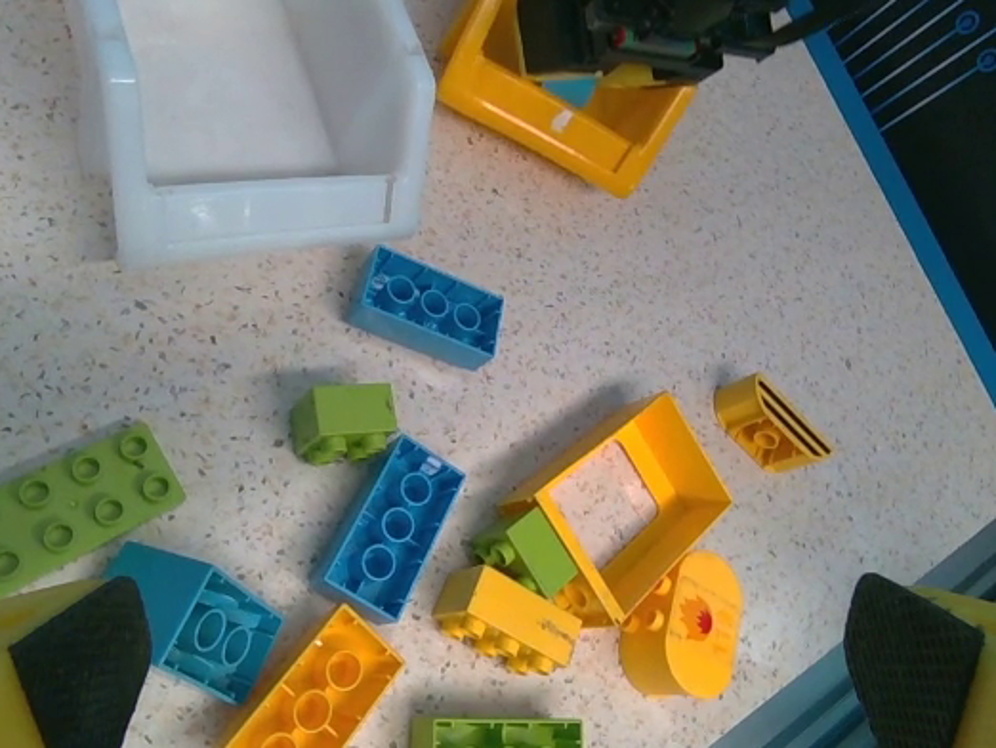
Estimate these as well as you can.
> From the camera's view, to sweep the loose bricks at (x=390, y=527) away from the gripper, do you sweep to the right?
no
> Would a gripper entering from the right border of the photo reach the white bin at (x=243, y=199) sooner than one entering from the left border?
no
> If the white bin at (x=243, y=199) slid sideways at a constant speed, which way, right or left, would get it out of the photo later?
right
